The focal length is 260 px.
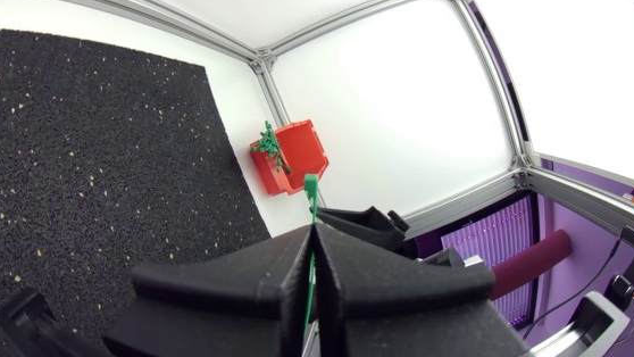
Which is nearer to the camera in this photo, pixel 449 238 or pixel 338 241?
pixel 338 241

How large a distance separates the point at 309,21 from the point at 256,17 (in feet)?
0.692

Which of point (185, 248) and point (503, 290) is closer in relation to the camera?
point (185, 248)

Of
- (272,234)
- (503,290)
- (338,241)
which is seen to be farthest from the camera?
(503,290)

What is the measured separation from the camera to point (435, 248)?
188.4cm

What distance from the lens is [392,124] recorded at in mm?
803

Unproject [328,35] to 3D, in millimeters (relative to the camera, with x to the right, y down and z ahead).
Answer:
(42, -479, 773)

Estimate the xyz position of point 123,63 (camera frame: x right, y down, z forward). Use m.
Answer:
(-0.276, -0.158, 0.262)

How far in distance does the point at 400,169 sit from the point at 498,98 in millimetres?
443

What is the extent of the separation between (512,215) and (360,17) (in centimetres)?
280.9

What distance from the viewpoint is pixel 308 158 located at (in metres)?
0.746

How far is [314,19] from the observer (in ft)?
2.381

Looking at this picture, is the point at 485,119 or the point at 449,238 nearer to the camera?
the point at 485,119

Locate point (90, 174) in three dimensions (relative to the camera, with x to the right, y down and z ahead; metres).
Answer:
(-0.235, 0.001, 0.191)

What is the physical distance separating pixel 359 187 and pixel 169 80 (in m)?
0.671

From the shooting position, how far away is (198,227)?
33.4 centimetres

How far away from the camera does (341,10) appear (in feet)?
2.355

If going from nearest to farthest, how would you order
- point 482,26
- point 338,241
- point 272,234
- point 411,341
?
point 411,341, point 338,241, point 272,234, point 482,26

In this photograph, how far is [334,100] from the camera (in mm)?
821

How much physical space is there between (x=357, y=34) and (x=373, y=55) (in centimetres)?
9.0

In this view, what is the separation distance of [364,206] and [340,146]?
0.736 ft

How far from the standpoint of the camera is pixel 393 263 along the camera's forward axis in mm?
55

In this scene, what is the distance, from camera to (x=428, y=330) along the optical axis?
3.5 cm
